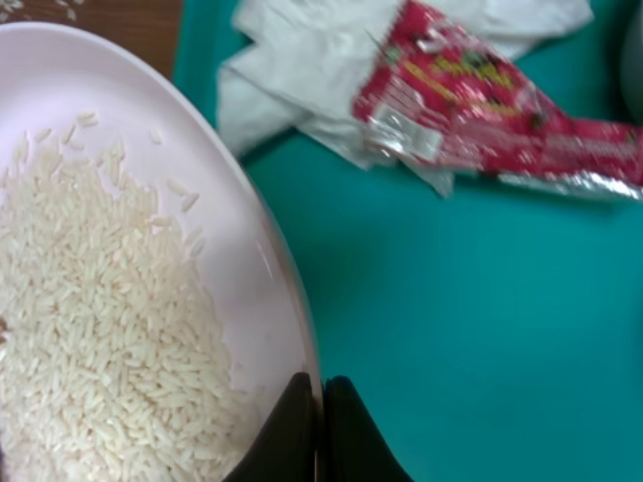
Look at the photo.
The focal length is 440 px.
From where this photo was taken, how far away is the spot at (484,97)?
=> About 0.193 metres.
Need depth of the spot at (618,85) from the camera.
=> About 0.204 metres.
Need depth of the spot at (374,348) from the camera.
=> About 0.221 metres.
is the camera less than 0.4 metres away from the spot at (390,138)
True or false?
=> True.
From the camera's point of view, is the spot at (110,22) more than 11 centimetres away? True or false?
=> True.
